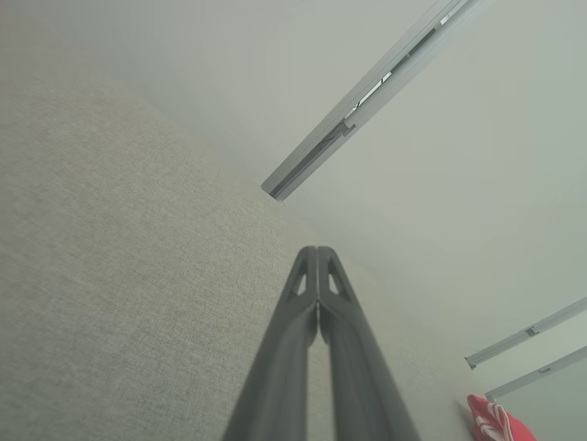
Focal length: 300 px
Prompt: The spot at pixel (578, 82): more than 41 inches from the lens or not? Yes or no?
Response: no

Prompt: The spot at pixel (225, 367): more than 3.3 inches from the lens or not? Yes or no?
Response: yes

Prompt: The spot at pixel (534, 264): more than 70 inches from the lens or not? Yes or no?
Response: no

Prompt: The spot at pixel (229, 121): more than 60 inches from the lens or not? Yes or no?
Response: no

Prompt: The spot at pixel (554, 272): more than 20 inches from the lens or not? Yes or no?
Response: yes

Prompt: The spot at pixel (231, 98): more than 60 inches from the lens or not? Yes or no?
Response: no

